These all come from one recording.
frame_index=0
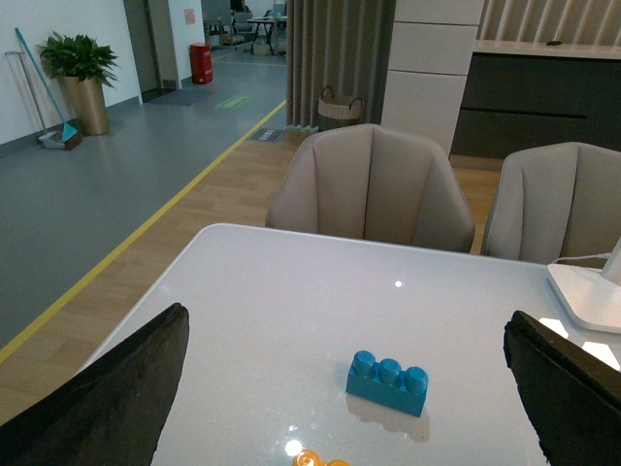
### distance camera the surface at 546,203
31.3 inches.

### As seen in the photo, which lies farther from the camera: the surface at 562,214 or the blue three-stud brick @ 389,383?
The surface at 562,214.

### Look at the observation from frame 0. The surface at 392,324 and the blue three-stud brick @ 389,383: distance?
6.4 inches.

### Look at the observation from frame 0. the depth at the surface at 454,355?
21.6 inches.

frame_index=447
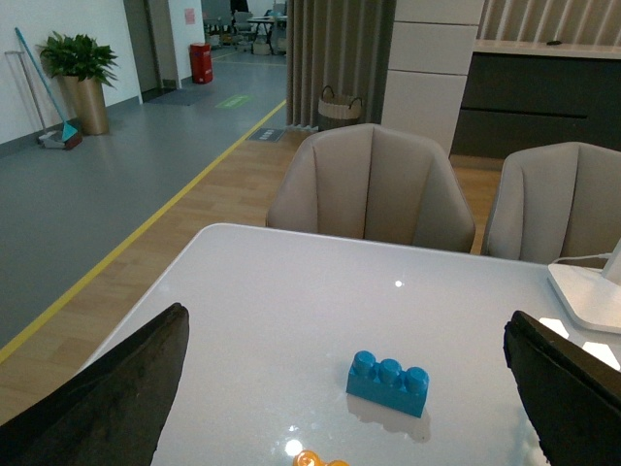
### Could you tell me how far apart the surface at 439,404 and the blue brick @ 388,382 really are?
3.3 inches.

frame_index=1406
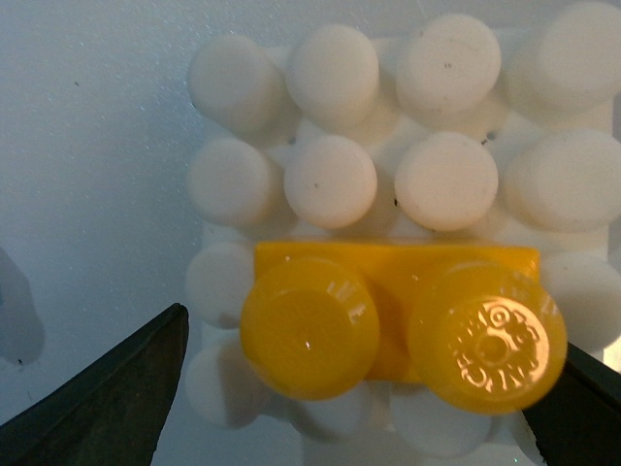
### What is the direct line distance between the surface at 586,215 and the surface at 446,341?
2.2 inches.

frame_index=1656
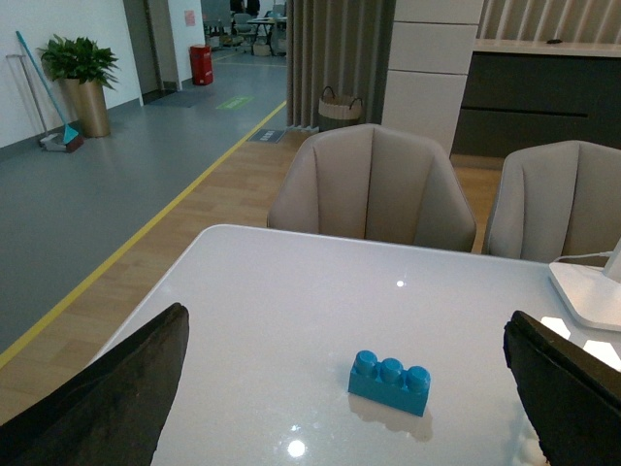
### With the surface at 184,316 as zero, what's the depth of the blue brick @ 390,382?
13.8 inches.

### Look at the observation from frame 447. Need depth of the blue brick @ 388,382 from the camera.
17.6 inches.

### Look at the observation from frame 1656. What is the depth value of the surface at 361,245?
32.4 inches.

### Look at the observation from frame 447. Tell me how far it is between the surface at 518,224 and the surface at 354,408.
22.2 inches.

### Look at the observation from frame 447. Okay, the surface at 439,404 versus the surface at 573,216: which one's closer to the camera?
The surface at 439,404.

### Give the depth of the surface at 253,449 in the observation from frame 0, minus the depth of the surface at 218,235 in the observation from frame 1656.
-16.0 inches.

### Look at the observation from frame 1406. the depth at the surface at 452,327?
2.6 inches.

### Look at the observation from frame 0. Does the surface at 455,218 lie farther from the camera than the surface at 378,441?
Yes.

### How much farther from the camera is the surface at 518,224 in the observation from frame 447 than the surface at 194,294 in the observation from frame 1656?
5.9 inches.

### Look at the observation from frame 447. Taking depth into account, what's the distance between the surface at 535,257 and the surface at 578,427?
34.2 inches.

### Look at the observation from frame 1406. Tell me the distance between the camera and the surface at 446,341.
2.6 inches.

